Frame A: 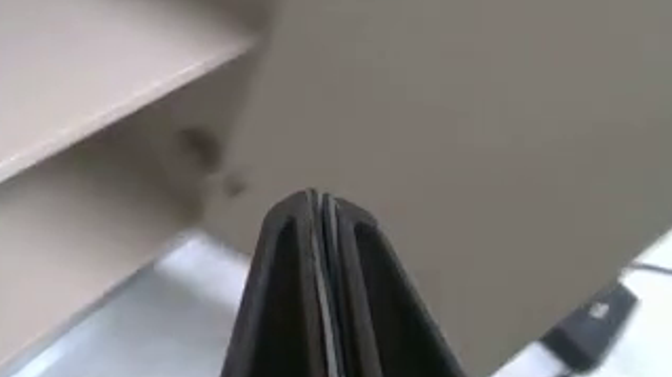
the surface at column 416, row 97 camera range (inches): 24.8
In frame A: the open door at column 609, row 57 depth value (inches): 21.2
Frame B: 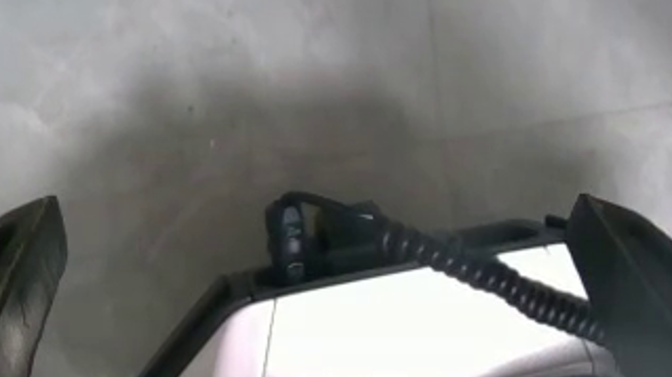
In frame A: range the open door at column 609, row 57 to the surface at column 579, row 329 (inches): 26.1
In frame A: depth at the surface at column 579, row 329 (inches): 43.1
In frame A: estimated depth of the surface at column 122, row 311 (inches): 34.8
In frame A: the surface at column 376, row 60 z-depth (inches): 24.9
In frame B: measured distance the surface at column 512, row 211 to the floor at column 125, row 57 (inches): 16.2
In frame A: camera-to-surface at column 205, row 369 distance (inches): 34.7
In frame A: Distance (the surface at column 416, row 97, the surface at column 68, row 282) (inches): 16.2
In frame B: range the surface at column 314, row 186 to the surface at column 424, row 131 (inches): 4.7
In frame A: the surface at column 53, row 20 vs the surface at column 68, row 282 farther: surface at column 68, row 282
